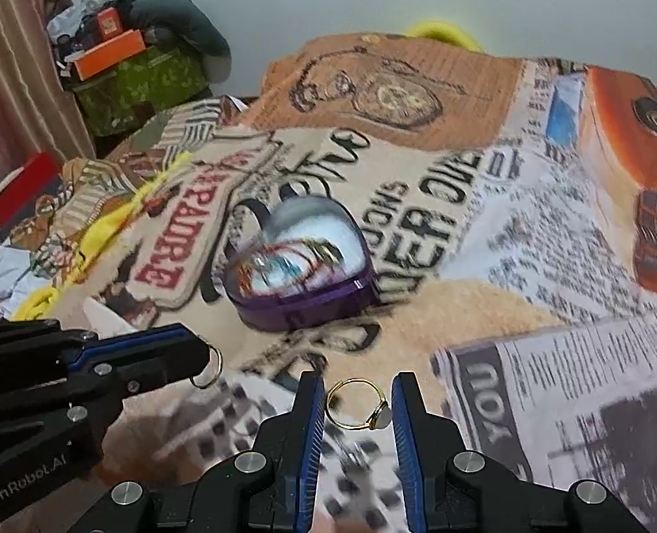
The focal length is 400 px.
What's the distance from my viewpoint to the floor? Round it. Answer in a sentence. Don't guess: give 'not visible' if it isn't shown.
not visible

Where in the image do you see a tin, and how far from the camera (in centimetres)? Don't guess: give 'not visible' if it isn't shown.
(312, 309), 25 centimetres

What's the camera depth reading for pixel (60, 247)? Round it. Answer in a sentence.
Pixel (60, 247) sits about 71 centimetres away.

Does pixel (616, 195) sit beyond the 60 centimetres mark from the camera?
no

